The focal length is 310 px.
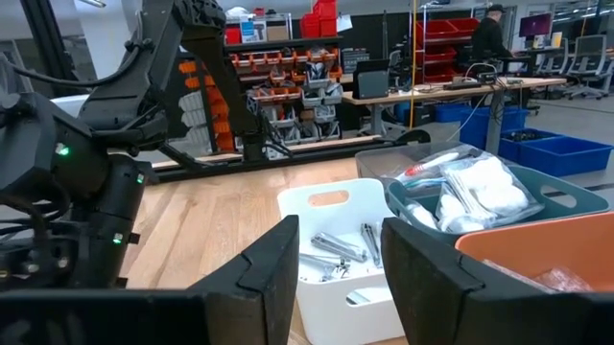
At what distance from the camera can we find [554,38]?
457.9 cm

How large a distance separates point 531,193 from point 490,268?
430 millimetres

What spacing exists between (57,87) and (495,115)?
3.45 m

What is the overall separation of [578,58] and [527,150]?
296.3 cm

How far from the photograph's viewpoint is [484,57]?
3.30 metres

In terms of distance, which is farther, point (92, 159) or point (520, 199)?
point (520, 199)

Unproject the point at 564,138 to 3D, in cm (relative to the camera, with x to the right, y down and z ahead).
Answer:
(242.7, -34.8, 291.2)

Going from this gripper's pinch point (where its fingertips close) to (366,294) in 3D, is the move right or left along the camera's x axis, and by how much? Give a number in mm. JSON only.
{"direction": "right", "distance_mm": 37}

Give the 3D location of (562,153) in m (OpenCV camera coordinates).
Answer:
(2.415, -0.203, 2.919)

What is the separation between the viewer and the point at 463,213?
1.184 ft

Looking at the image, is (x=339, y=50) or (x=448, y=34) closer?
(x=339, y=50)

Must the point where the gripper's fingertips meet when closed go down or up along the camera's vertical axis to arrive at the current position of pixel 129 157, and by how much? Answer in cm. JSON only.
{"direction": "up", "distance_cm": 3.5}

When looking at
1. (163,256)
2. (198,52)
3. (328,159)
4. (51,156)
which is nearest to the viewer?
(51,156)

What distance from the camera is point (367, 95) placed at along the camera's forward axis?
261.4 centimetres

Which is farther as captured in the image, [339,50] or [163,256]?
[339,50]

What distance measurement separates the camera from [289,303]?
8.6 cm

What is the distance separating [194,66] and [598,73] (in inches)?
216.66

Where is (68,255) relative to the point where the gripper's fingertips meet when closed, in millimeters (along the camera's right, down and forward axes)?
(-184, 40, 114)

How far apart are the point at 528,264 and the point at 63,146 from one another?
40.6 cm

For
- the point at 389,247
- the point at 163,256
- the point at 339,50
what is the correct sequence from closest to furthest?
the point at 389,247, the point at 163,256, the point at 339,50

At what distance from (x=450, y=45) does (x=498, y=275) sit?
548.0cm

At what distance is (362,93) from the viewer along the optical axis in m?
2.60

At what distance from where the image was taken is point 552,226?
29.1 cm

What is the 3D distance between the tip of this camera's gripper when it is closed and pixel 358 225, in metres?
0.35

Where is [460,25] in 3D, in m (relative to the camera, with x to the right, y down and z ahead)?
(2.283, -2.233, 4.596)

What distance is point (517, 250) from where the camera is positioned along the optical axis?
0.953 feet

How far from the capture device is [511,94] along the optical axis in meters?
3.18
